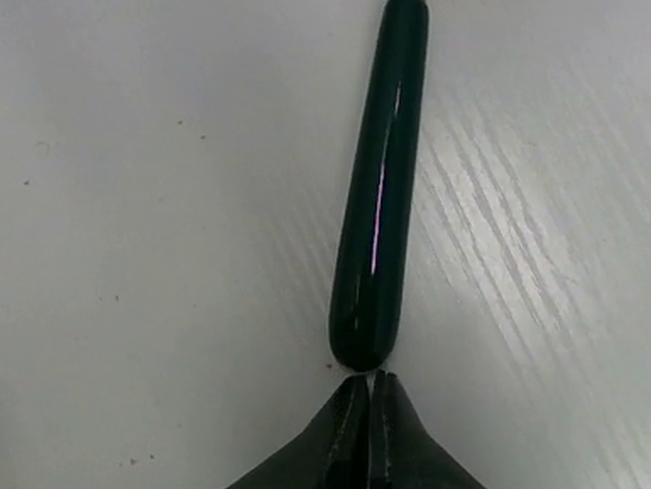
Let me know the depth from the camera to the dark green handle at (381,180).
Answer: Around 14.6 cm
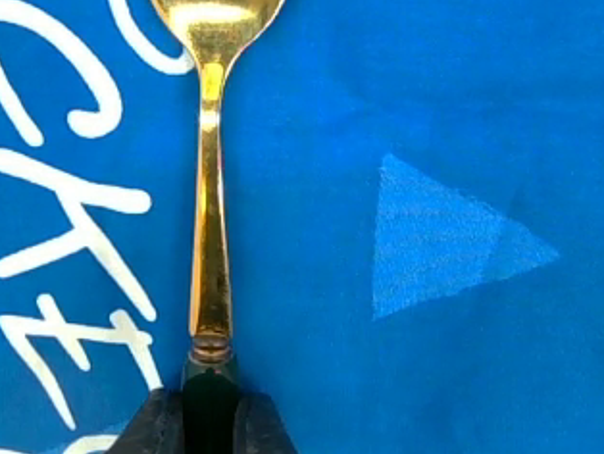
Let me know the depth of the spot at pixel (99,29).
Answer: Around 12.9 cm
